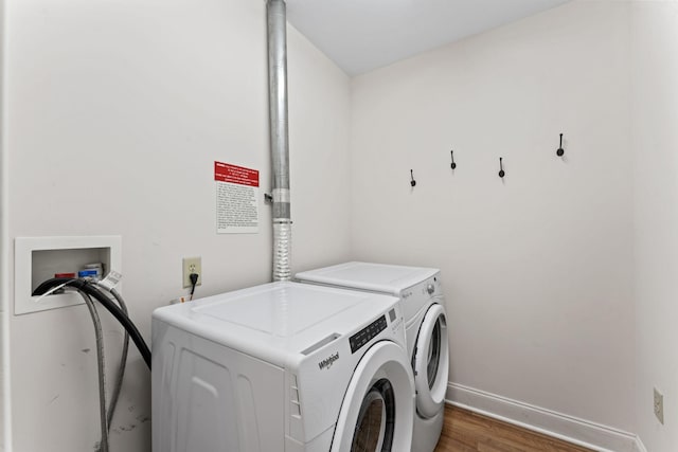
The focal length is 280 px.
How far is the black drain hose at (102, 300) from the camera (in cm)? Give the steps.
Edges: (34, 289), (151, 362)
Physical span ≈ 39.8 cm
Apparent span = √((151 − 34)² + (362 − 289)²) = 138 px
Distance from the camera = focal length × physical span / apparent span = 280 × 39.8 / 138 = 80.8 cm
